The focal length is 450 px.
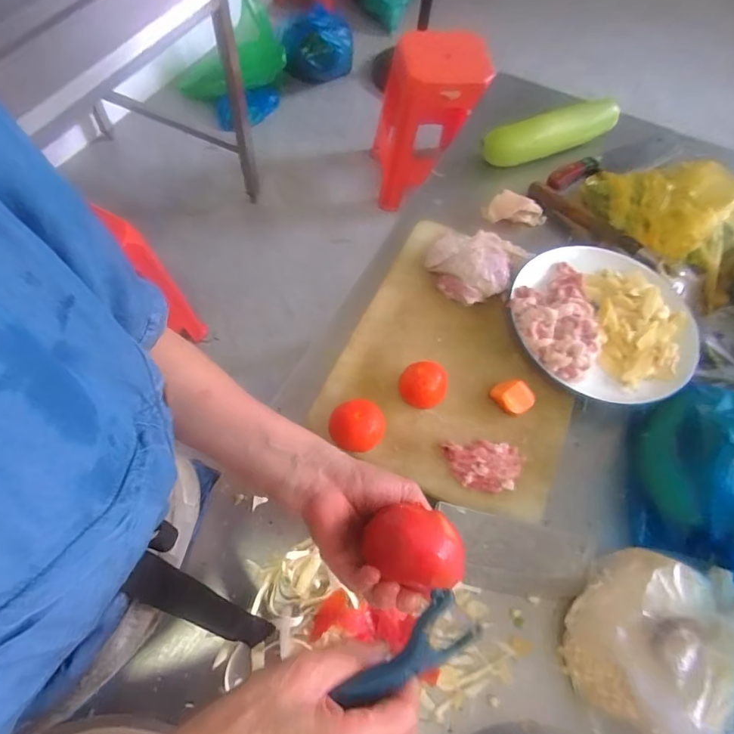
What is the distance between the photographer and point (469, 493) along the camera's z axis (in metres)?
0.533

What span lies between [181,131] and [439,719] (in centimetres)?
190.3

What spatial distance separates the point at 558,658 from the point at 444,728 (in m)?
0.142

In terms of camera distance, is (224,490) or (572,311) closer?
(224,490)

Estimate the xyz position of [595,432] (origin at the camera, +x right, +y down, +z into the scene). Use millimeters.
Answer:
(297, 87, 607)

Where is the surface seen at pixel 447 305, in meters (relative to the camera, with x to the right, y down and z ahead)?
(0.115, -0.086, 0.663)

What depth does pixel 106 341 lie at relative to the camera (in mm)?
258

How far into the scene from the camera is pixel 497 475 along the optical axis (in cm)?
53.7

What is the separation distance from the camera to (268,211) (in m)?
1.712

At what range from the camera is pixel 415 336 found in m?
0.626

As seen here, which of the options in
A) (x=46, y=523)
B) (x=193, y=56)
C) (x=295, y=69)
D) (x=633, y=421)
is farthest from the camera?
(x=295, y=69)

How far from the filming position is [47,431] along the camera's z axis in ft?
0.636

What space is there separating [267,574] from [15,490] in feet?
1.191

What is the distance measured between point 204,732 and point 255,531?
0.288 m

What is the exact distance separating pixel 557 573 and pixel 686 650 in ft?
0.451

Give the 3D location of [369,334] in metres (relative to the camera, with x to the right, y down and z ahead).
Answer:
(0.002, -0.042, 0.619)

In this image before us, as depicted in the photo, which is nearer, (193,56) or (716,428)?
(716,428)

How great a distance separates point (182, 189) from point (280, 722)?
190.6 cm

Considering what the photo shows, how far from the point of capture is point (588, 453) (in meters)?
0.607

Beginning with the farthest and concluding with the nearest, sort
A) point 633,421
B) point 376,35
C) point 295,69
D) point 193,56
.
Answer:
point 376,35 > point 295,69 > point 193,56 > point 633,421

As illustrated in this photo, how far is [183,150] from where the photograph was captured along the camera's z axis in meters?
1.725

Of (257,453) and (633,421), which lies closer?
(257,453)

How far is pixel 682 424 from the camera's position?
553 mm
